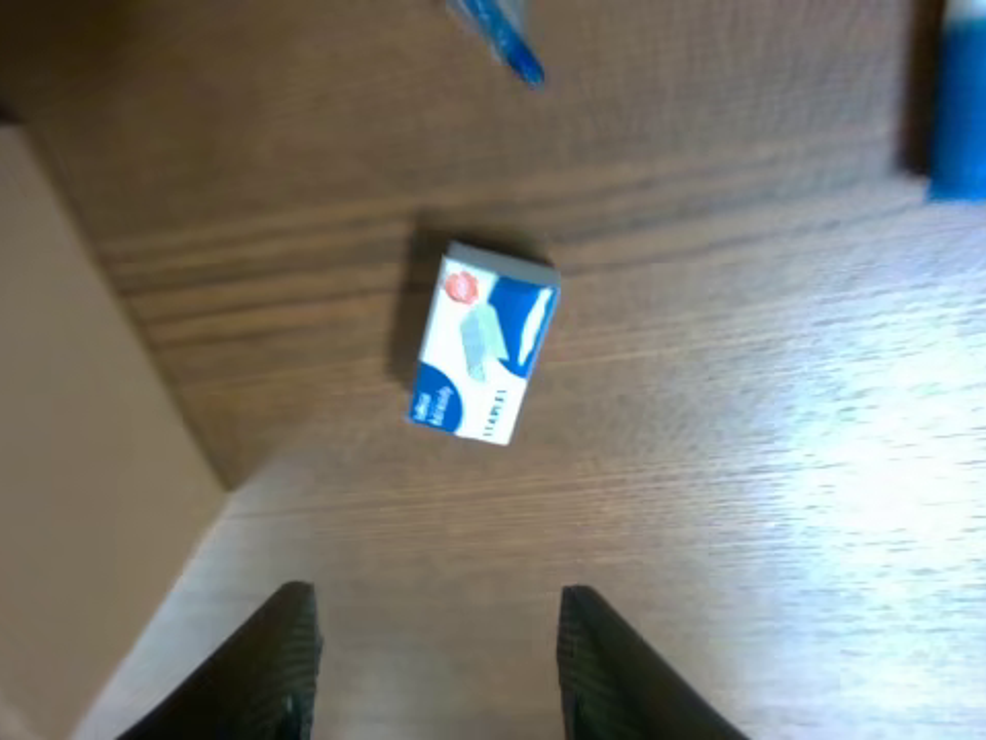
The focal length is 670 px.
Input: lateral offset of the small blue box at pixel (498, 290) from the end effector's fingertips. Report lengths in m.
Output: 0.014 m right
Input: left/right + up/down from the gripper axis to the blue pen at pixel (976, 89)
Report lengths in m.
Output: 0.111 m right; 0.067 m up
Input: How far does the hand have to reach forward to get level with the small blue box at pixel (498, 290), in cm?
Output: about 9.0 cm
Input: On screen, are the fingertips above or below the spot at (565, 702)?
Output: above
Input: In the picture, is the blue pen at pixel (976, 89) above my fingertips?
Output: yes
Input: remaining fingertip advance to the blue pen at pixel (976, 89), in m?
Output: about 0.078 m
